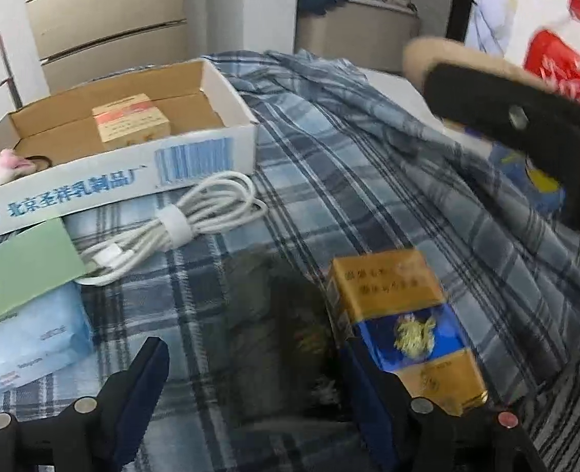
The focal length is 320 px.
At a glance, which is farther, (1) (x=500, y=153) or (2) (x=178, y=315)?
(1) (x=500, y=153)

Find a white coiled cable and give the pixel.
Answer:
(182, 222)

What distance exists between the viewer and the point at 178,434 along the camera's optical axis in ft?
0.335

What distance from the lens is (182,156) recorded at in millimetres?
183

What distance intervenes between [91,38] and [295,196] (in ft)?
3.413

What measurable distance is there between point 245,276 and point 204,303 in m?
0.036

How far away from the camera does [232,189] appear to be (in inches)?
7.29

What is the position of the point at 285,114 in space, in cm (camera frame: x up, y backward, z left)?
(11.7, -28.8, 0.3)

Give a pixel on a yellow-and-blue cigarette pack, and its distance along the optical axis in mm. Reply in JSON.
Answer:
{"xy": [403, 325], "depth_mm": 125}

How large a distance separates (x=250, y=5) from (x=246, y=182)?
1229mm

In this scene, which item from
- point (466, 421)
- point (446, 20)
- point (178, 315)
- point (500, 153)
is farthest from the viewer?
point (446, 20)

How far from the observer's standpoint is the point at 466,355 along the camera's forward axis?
0.117 m

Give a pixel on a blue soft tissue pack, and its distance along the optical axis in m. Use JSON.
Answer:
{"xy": [23, 345], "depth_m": 0.093}

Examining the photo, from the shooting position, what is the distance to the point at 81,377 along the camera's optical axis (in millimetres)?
110

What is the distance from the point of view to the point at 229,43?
1.235 m

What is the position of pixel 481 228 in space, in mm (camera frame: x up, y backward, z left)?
(7, -175, -123)

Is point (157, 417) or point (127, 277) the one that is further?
point (127, 277)

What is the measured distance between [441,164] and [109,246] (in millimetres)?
221

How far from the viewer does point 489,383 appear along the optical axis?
126mm

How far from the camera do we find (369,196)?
206mm
